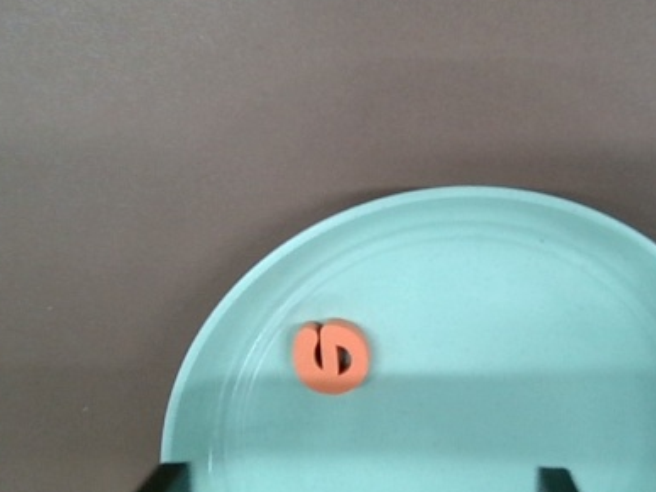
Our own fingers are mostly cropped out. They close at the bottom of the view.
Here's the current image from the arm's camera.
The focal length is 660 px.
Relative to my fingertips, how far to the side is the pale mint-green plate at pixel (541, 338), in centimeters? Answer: 6cm right, roughly.
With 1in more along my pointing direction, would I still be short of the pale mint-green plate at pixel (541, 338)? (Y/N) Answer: Y
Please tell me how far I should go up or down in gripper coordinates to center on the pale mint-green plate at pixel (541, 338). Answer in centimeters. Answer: Move the gripper 2cm up.
